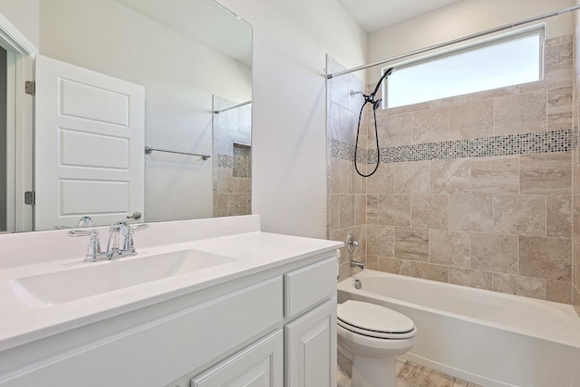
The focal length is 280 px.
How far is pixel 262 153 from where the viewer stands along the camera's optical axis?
1662 millimetres

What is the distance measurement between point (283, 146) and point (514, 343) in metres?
1.73

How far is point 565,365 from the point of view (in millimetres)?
1427

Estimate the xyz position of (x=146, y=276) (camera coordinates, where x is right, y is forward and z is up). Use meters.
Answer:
(-0.49, 0.97, -0.28)

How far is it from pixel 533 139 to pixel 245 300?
2.31 meters

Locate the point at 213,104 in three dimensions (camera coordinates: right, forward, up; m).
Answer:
(-0.39, 1.45, 0.46)

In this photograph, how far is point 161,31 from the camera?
125cm

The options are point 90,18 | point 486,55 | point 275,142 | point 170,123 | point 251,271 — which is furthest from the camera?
point 486,55

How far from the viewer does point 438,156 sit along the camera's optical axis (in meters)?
2.36

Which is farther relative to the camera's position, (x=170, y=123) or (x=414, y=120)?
(x=414, y=120)

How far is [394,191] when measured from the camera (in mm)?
2571

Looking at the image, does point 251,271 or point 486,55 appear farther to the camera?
point 486,55

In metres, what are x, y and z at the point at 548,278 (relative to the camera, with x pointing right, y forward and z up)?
(1.79, 1.95, -0.59)

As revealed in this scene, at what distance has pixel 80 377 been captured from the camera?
1.62 ft

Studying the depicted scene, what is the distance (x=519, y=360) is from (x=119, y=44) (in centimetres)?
248

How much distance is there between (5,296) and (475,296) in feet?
8.41

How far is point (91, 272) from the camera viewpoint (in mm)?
837

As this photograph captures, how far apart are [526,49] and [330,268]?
2318mm

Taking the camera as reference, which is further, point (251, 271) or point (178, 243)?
point (178, 243)

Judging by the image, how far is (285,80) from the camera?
1.83 m

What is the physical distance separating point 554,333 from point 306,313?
5.08ft

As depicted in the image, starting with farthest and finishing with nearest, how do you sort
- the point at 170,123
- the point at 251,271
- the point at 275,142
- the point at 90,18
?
1. the point at 275,142
2. the point at 170,123
3. the point at 90,18
4. the point at 251,271

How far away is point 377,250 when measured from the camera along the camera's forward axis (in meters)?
2.66
